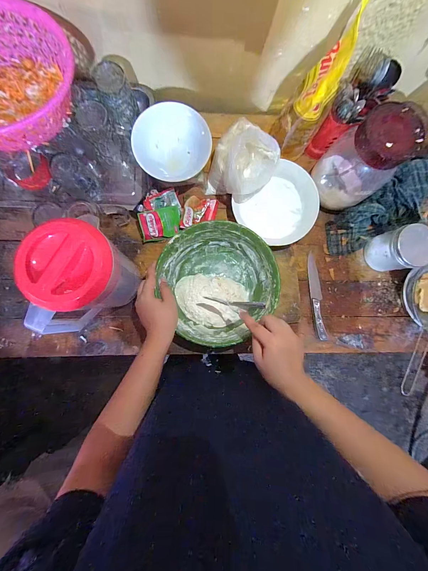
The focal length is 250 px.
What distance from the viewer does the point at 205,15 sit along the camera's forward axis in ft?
1.45

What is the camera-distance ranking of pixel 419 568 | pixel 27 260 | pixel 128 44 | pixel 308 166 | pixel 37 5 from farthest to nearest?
1. pixel 419 568
2. pixel 308 166
3. pixel 128 44
4. pixel 37 5
5. pixel 27 260

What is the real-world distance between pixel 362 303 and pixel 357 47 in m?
0.52

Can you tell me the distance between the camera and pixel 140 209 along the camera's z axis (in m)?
0.54

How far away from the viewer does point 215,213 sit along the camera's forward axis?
564 mm

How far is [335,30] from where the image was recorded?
44.1 cm

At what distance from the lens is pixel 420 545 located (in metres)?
1.38

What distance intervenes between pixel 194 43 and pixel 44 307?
56.8 cm

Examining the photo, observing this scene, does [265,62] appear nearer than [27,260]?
No

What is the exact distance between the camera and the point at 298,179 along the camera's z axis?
547 millimetres

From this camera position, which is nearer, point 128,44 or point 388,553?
point 128,44

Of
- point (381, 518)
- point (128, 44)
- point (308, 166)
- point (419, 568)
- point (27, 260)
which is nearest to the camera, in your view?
point (27, 260)

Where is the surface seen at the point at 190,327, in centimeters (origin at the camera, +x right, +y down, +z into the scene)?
(-4.7, 8.4, 49.4)

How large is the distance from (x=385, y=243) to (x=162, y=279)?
47.8 cm

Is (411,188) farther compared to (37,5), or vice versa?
(411,188)

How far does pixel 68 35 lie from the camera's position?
1.562 feet

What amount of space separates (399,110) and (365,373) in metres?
1.34

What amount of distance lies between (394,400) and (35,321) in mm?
1782

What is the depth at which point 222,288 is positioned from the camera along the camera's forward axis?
53.8 centimetres

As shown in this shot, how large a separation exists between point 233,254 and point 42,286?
0.37 metres

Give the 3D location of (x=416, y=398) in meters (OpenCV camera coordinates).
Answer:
(1.208, 0.672, 1.472)

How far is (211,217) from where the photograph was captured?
564 millimetres

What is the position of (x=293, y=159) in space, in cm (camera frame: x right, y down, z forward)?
(18.3, -29.1, 56.9)
